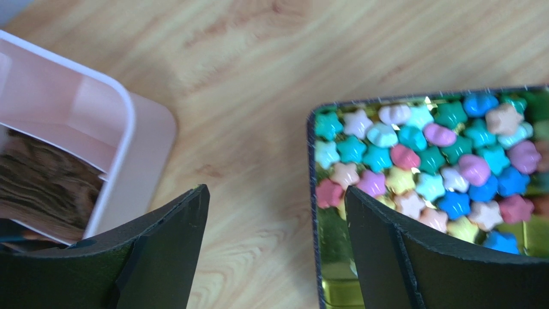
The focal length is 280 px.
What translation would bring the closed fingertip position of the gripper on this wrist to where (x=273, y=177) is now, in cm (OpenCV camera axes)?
(-0.3, -0.1, 10.3)

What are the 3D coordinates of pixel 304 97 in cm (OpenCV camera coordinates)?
(2.3, -5.3, 24.6)

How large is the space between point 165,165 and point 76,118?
0.10 meters

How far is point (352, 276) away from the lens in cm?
24.6

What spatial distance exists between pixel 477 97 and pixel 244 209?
0.21m

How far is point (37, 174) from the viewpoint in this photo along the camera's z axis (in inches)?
7.83

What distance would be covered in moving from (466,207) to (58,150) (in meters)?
0.31

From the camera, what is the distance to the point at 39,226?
0.644 feet

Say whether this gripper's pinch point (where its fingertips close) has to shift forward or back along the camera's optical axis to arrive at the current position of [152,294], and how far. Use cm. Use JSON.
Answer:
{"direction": "back", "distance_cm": 6.6}

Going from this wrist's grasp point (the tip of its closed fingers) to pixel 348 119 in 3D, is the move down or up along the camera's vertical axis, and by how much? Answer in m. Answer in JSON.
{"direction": "up", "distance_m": 0.050}

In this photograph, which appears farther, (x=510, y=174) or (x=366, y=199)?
(x=510, y=174)

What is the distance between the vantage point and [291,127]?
249 mm

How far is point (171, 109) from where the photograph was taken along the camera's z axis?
25.9 cm

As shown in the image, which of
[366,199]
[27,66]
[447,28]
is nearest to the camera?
[366,199]

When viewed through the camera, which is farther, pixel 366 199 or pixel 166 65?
pixel 166 65

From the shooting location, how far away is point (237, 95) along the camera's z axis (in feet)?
0.83

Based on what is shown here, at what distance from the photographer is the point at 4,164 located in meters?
0.19

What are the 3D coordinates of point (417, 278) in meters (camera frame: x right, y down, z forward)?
(0.036, 0.031, 0.071)

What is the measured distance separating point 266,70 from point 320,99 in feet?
0.18

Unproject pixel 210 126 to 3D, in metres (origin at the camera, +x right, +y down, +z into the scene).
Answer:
(-0.062, -0.028, 0.256)

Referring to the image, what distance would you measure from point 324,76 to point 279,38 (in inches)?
2.08

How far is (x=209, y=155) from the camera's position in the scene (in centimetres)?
25.7

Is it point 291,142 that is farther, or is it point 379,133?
point 291,142

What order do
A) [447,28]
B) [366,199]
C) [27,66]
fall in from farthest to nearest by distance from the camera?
[447,28] > [27,66] > [366,199]

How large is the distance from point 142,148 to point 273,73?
4.94 inches

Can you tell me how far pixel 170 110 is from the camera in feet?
0.85

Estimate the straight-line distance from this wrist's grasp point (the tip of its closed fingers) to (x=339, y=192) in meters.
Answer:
0.09
